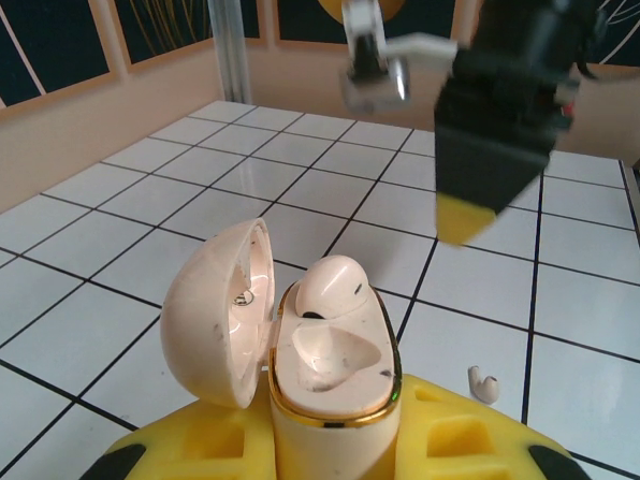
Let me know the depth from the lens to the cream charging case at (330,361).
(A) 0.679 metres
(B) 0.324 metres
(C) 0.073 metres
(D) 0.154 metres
(C) 0.073 metres
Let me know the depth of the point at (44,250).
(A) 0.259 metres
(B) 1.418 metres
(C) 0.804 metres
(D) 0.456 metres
(D) 0.456 metres
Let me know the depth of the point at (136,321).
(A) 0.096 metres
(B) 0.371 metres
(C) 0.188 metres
(B) 0.371 metres
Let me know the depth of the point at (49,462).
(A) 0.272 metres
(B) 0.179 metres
(A) 0.272 metres
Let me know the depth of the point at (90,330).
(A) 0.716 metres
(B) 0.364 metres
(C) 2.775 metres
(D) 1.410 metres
(B) 0.364 metres
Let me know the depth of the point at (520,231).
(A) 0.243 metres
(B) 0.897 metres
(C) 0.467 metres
(C) 0.467 metres
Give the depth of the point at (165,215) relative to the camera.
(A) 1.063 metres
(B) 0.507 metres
(B) 0.507 metres
